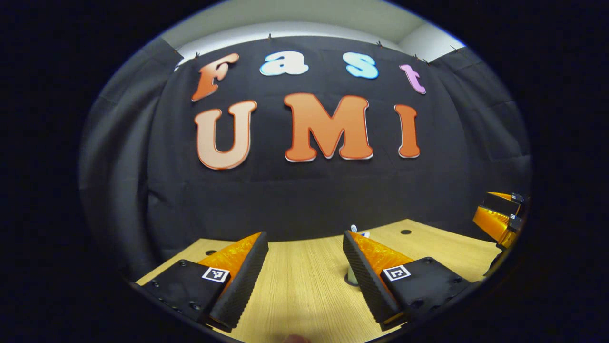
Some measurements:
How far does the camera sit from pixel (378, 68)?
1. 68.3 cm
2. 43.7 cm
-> 1.
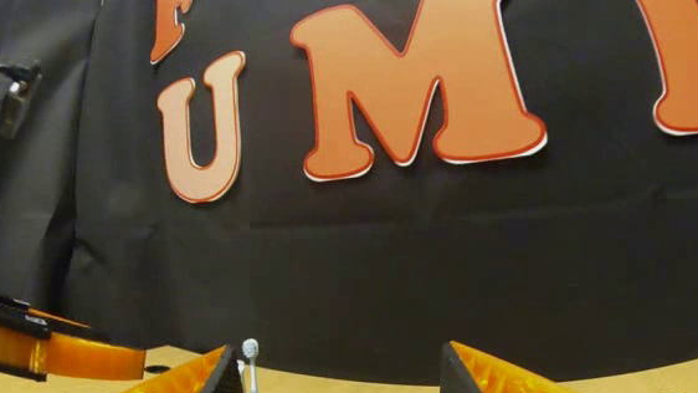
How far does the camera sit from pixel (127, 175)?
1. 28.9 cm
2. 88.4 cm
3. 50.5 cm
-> 2.
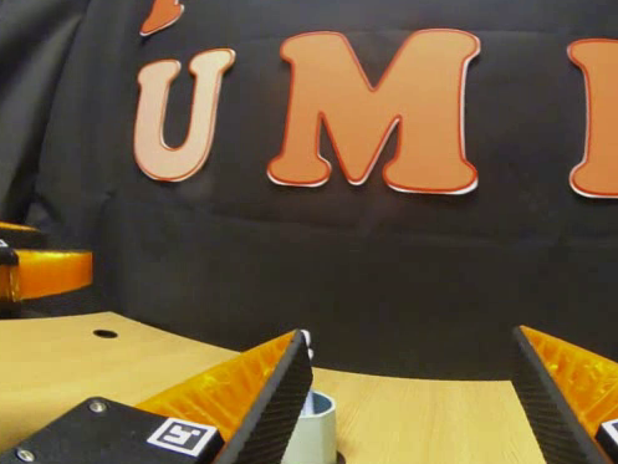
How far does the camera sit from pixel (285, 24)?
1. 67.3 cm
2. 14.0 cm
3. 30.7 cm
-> 1.
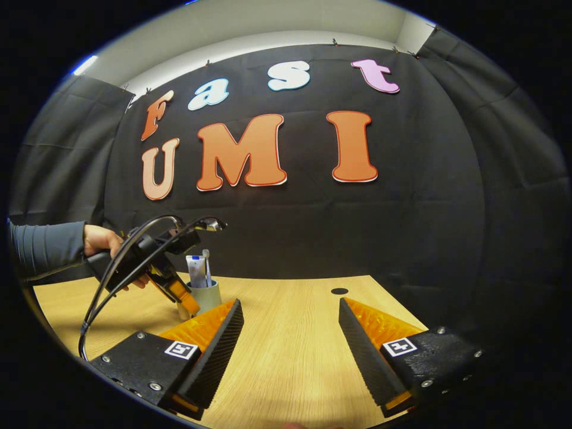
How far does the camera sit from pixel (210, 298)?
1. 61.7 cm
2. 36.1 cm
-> 2.
